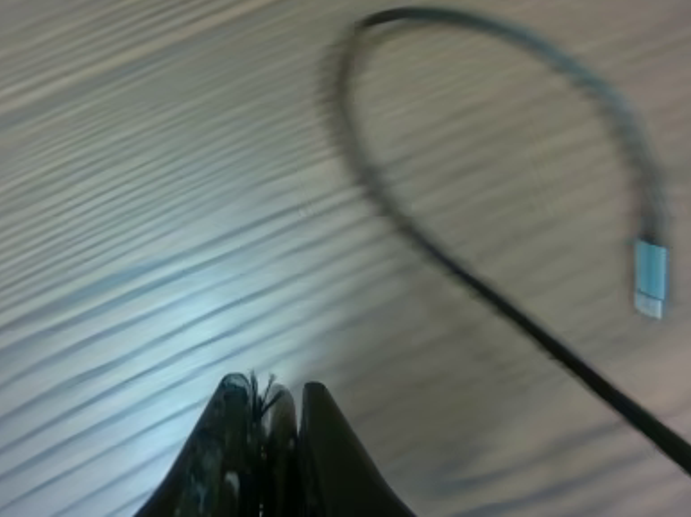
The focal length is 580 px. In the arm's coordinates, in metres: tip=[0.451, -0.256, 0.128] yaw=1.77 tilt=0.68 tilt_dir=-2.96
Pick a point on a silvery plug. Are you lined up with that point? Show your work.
Silvery plug: pixel (648, 276)
Where the gripper would land if lowered vertically: (287, 367)
Gap right in the picture ≈ 0.148 m
Gap up in the picture ≈ 0.035 m
Picture right, in the arm's axes = (cos(yaw), sin(yaw)) = (cos(1.77), sin(1.77)) = (-0.198, 0.980)
Picture up, in the arm's axes = (-sin(yaw), cos(yaw)) = (-0.980, -0.198)
Move = gap right × picture right + gap up × picture up = 0.148 × (-0.198, 0.980) + 0.035 × (-0.980, -0.198) = (-0.064, 0.138) m
Goal = tip + move = (0.451, -0.256) + (-0.064, 0.138) = (0.387, -0.118) m
Length of the move = √((-0.064)² + 0.138²) = 0.152 m
Lined up (within 0.02 m)? 0.152 ≥ 0.02, so no
